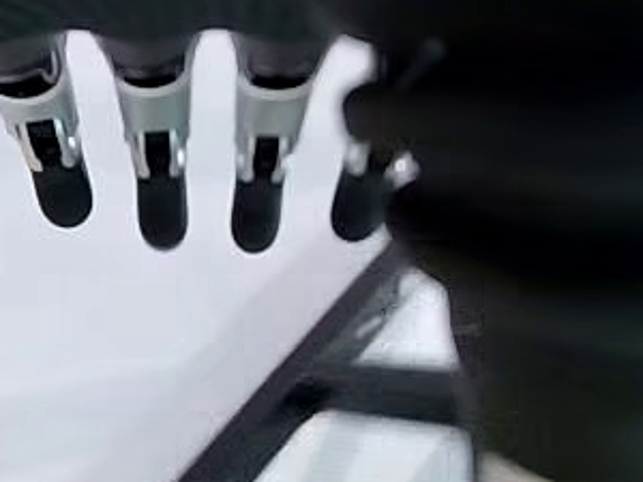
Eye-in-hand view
[INFO] viewer distance to the point at x=333, y=110 (millimeters): 475
[INFO] true distance the point at x=176, y=43 to the point at x=579, y=151 (millimeters): 71
[INFO] the point at x=609, y=181 vs the point at x=176, y=43 farther: point at x=176, y=43
[INFO] depth reading for the point at x=545, y=153 (millimeters): 55
